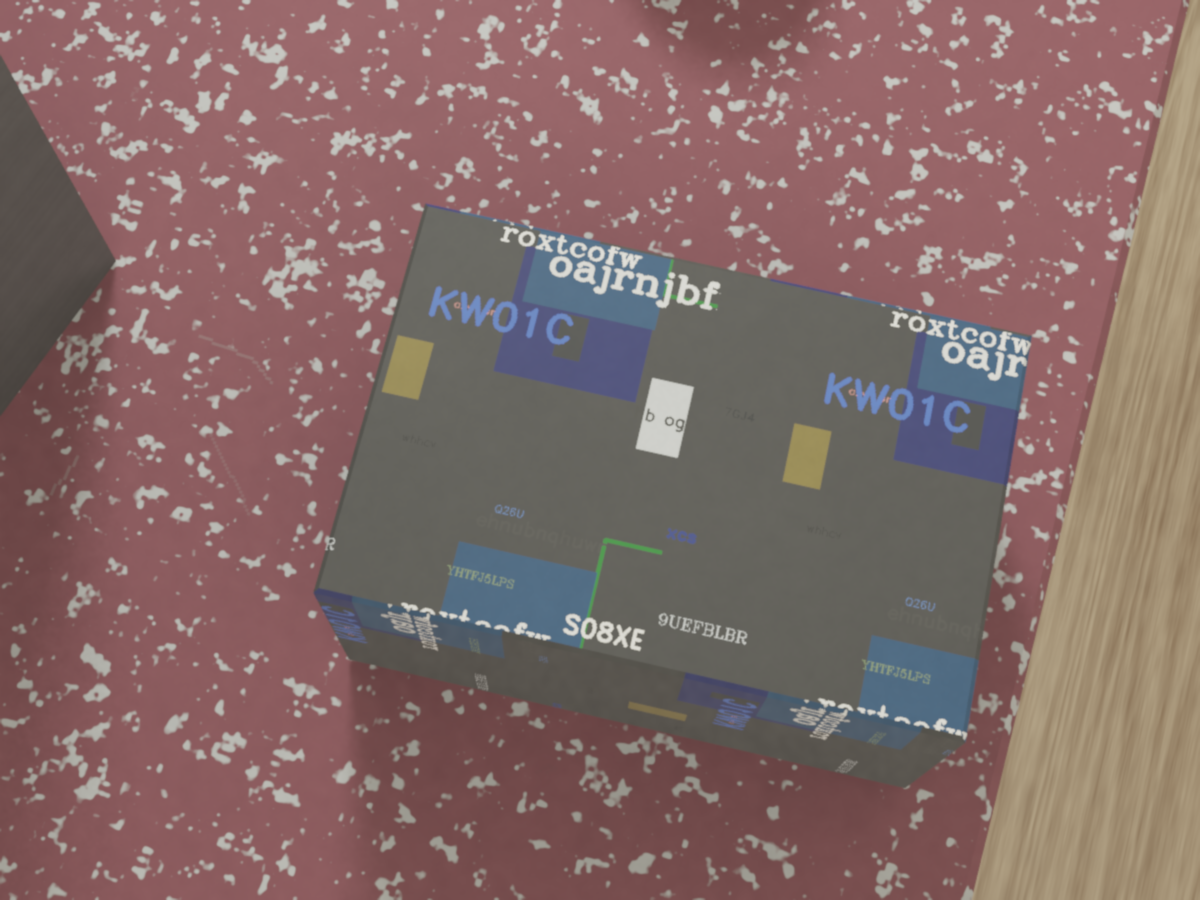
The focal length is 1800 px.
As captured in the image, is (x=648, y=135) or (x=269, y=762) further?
(x=648, y=135)

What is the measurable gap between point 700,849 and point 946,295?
0.119m

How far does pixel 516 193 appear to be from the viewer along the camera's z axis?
14.17 inches

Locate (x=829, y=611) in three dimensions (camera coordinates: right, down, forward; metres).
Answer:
(0.036, 0.025, 0.281)

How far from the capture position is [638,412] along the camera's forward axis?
29.0 cm

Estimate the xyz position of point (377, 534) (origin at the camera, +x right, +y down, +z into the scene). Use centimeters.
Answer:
(-3.5, 1.3, 28.3)

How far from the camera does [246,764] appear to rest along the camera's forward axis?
323mm

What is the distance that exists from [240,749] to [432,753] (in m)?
0.034

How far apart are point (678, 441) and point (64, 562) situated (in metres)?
0.123

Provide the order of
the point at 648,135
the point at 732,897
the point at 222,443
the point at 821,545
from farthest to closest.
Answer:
the point at 648,135 > the point at 222,443 > the point at 732,897 > the point at 821,545

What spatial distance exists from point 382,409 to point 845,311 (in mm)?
77

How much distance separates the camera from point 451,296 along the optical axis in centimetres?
29.6

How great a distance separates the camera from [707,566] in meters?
0.282

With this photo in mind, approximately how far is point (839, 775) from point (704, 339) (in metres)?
0.086

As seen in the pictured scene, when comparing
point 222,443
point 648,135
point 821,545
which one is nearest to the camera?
point 821,545

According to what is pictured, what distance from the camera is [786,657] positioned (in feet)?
0.913

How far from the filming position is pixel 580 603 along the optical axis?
0.280 m

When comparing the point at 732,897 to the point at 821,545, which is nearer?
the point at 821,545

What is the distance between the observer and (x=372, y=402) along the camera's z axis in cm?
29.0

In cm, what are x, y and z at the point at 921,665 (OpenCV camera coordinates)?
(5.0, 3.3, 27.8)

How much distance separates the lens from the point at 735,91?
1.208 feet

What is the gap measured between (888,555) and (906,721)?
0.026 metres
